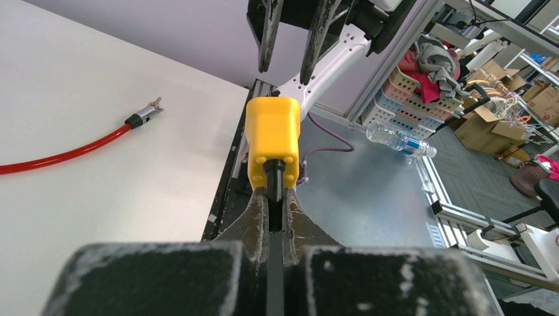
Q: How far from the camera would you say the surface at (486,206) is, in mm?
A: 2433 millimetres
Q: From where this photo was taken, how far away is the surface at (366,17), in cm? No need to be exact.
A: 50 centimetres
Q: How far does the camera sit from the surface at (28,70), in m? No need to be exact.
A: 0.52 metres
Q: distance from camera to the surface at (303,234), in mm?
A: 83 millimetres
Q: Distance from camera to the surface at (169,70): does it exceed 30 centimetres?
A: Yes
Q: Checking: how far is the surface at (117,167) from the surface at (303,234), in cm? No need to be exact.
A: 46 centimetres
